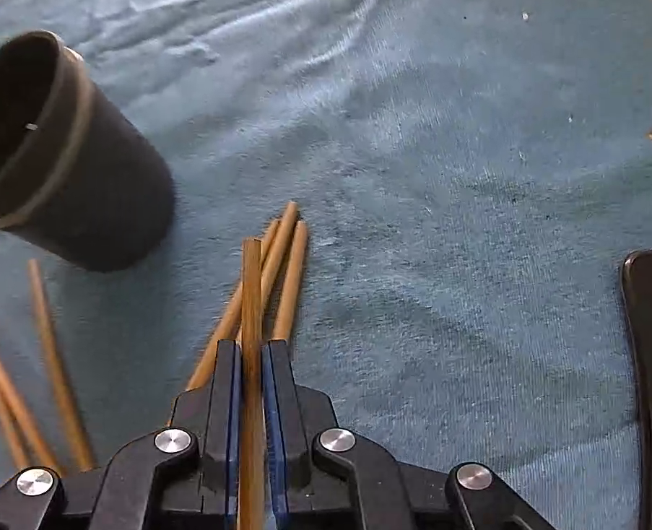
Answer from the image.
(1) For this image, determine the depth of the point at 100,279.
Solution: 20.6 centimeters
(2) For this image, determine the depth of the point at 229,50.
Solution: 23.7 centimeters
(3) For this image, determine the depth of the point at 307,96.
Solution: 21.8 centimeters
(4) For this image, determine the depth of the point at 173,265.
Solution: 20.3 centimeters
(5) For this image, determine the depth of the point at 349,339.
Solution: 18.0 centimeters
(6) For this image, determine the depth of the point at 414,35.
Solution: 21.8 centimeters
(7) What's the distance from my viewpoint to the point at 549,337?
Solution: 16.5 centimeters
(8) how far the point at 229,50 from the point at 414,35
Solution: 10.9 centimeters
